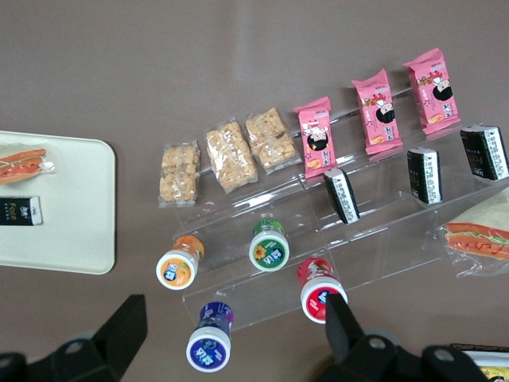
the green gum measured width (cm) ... 5.3
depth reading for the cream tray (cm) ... 58.8
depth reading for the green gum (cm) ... 42.3
